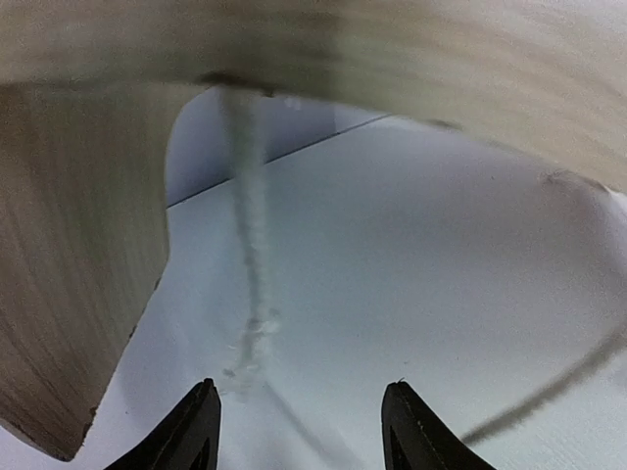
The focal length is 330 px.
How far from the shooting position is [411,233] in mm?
314

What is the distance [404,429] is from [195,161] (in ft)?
1.228

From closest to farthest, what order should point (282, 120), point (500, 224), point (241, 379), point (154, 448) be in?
1. point (154, 448)
2. point (241, 379)
3. point (500, 224)
4. point (282, 120)

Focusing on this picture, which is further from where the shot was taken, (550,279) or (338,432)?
(550,279)

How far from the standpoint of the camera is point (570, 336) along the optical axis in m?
0.208

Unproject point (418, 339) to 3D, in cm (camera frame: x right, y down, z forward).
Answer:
(8.5, 8.2, 23.1)

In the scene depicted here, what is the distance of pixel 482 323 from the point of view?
0.763 feet

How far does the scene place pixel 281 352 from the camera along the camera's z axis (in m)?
0.232

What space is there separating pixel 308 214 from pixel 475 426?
0.816 feet

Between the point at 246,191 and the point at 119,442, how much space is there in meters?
0.289

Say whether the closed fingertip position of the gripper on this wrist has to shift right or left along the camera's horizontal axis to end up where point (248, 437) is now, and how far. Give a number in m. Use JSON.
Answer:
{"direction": "left", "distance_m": 0.036}

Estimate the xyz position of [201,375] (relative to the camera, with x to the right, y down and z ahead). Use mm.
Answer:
(-75, 106, 220)

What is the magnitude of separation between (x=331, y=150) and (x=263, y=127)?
0.316ft

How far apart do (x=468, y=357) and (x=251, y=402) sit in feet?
0.520

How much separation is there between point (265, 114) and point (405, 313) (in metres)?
0.304

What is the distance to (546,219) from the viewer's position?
313 millimetres

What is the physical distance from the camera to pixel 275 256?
0.305 meters

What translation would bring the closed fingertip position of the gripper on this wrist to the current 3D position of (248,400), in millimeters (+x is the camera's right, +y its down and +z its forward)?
(-38, 64, 112)

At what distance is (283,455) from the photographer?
0.176 m

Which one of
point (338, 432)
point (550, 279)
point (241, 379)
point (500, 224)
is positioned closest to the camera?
point (338, 432)

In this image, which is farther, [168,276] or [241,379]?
[168,276]

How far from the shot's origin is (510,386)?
0.190 meters

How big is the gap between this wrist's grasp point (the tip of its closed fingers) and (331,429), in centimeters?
12.2

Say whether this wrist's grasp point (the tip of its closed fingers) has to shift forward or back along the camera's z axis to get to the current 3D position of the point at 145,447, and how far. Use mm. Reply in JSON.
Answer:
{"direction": "back", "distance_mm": 35}

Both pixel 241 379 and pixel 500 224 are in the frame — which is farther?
pixel 500 224

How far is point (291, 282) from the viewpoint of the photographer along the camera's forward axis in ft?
0.920

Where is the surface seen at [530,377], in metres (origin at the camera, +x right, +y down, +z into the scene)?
(0.168, 0.110, 0.192)
